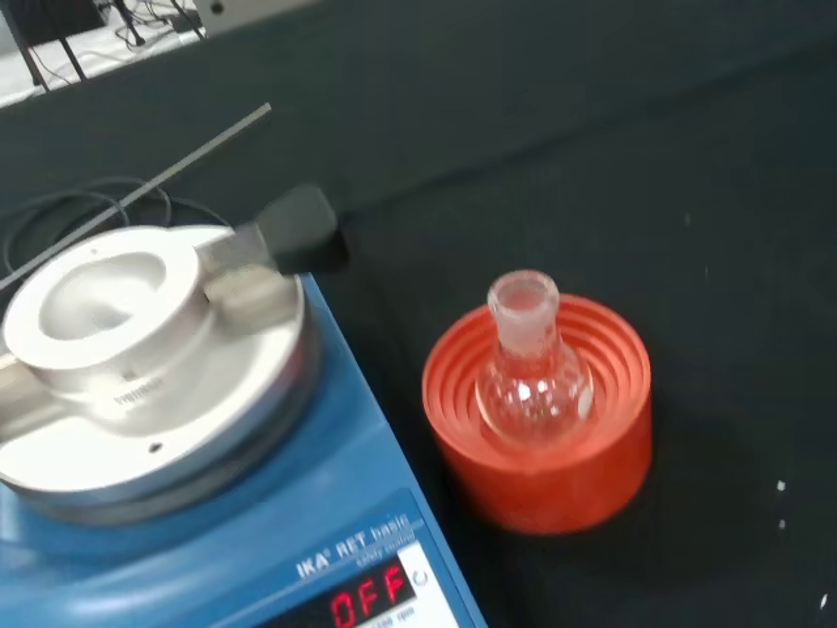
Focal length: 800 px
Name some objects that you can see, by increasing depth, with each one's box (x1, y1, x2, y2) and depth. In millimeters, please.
blue hotplate stirrer: [0, 276, 487, 628]; 290 mm
silver metal heating block: [0, 187, 344, 525]; 296 mm
red flask stand: [422, 294, 651, 534]; 305 mm
glass round-bottom flask: [476, 271, 594, 445]; 316 mm
thin metal rod: [0, 103, 272, 292]; 546 mm
black cable: [0, 177, 230, 273]; 592 mm

